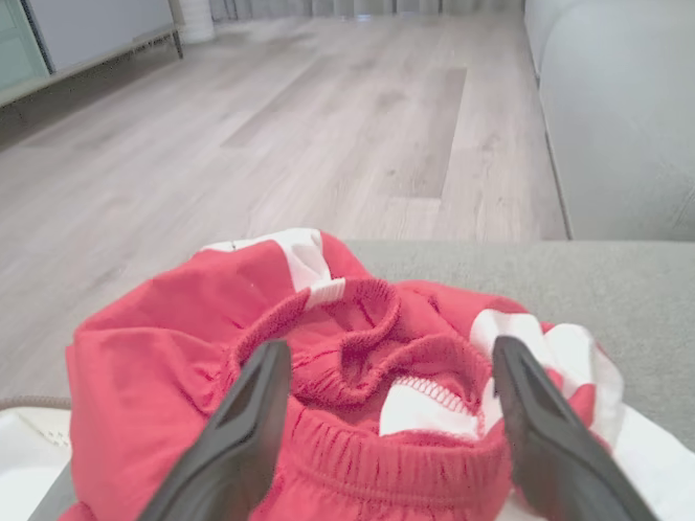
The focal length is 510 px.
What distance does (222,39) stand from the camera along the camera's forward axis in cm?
324.3

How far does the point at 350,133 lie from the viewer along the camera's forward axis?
5.470ft

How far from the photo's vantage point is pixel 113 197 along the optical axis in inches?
56.18

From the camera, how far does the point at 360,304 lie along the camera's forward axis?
23.8 cm

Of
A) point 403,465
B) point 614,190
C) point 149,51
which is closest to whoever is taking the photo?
point 403,465

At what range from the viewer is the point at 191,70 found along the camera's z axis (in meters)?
2.594

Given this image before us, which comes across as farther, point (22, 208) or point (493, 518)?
point (22, 208)

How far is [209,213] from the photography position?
128.8cm

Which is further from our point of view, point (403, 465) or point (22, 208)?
point (22, 208)

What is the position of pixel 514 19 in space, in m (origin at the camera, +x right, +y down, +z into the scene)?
(0.979, -1.410, 3.044)

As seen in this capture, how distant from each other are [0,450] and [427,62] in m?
2.208

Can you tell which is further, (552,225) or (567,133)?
(552,225)

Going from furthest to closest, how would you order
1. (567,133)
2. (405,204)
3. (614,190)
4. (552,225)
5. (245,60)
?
1. (245,60)
2. (405,204)
3. (552,225)
4. (567,133)
5. (614,190)

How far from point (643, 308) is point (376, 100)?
5.762 ft

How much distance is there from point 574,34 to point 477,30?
185.8 cm

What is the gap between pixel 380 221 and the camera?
116.9 cm

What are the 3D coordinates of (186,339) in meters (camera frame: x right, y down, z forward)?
(-0.063, 0.032, 0.206)

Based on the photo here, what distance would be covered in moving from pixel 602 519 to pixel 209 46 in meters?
3.332

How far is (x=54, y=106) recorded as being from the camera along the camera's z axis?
2.249m

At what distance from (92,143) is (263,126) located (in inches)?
22.44

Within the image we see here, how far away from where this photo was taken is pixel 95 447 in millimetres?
167

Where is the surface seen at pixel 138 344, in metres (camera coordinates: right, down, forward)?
(-0.079, 0.032, 0.198)

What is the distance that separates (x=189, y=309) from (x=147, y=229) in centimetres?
111.5
